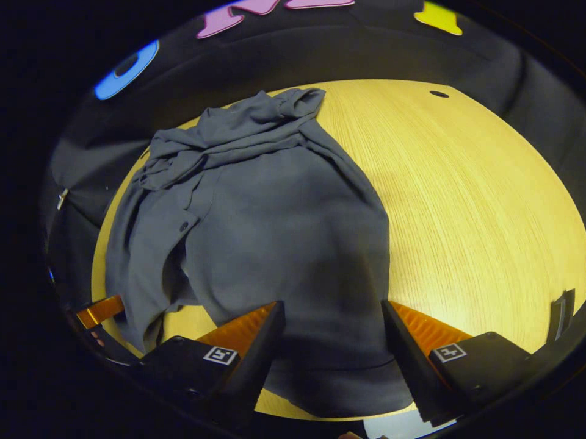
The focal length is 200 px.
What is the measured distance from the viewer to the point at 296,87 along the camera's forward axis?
1.545 feet

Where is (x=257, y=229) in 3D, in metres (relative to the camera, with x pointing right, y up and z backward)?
(-0.037, -0.012, -0.202)

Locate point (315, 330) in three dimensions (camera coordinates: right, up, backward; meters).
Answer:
(0.013, -0.098, -0.131)

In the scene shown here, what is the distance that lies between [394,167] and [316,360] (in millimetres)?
250

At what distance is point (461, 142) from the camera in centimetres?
20.7

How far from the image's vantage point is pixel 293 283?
159 millimetres

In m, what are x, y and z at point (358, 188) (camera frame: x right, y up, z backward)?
(0.068, 0.038, -0.194)

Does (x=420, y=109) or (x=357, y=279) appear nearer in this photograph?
(x=357, y=279)

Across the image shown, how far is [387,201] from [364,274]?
0.10 metres

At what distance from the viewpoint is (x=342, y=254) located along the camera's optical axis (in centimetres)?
16.2

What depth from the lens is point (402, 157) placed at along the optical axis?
0.22 metres

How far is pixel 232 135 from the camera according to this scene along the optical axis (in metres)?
0.30

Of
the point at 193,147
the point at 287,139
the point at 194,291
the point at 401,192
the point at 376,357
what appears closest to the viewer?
the point at 376,357

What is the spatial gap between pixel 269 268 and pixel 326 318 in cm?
7.1

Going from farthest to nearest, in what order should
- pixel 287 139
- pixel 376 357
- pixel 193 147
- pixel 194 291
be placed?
pixel 193 147 → pixel 287 139 → pixel 194 291 → pixel 376 357

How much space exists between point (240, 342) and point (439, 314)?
157 mm

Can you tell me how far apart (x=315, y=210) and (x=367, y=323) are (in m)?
0.13

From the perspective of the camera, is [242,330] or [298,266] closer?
[242,330]

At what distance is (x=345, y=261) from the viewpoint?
0.518 feet

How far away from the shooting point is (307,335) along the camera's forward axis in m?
0.13

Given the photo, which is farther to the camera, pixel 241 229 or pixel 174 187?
pixel 174 187

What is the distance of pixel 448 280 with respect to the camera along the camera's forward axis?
12.6cm

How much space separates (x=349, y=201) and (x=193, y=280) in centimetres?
18.1
